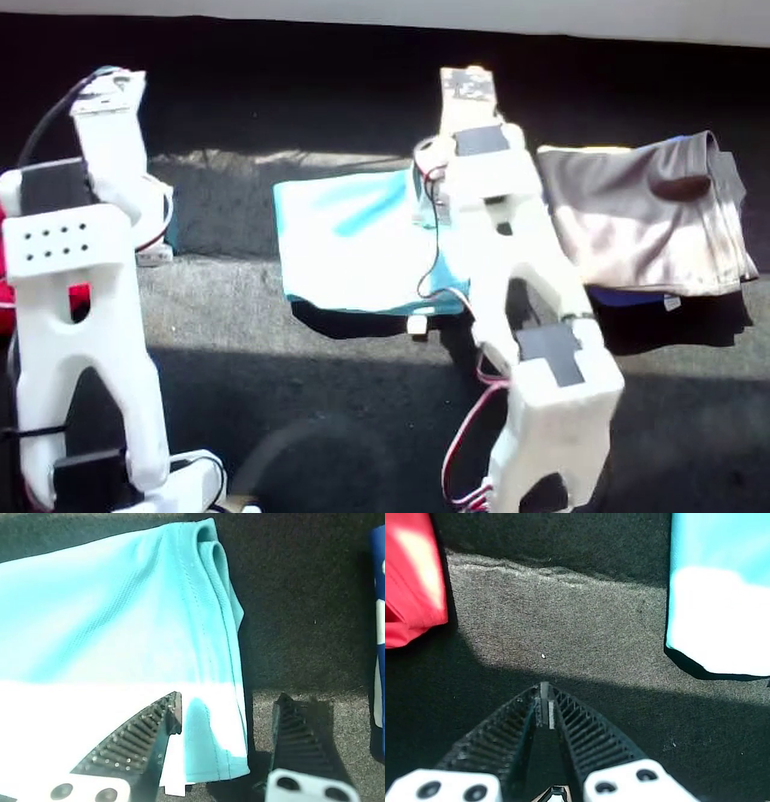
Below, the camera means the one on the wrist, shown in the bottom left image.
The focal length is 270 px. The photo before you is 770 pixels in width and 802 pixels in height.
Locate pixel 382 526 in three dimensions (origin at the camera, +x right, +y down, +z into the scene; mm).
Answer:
(92, -61, 129)

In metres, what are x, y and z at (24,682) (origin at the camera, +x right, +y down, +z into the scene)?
(-0.101, 0.017, 0.168)

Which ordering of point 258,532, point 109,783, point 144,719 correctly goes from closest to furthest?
point 109,783 → point 144,719 → point 258,532

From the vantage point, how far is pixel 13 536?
6.54 inches

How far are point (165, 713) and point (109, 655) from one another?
0.062 metres

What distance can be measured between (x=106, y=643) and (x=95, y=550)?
0.052m

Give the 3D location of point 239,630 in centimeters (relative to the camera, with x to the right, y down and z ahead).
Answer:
(3.0, -1.5, 16.5)

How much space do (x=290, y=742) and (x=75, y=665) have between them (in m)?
0.126

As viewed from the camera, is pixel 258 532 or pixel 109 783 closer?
pixel 109 783

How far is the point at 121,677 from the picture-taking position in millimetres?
161

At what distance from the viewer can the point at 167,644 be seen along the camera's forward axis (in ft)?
0.506

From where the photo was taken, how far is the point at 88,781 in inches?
2.96

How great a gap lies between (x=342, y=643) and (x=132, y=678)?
12.4cm

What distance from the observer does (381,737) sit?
0.173 m

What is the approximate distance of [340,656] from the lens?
0.162 m

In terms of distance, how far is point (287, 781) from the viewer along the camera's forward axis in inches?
2.98

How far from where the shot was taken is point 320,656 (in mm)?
163

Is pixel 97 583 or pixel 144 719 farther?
pixel 97 583

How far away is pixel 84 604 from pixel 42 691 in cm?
6.0

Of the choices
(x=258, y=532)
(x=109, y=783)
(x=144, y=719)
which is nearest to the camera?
(x=109, y=783)

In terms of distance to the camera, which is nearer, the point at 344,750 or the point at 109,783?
the point at 109,783

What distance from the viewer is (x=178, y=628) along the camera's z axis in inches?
5.96
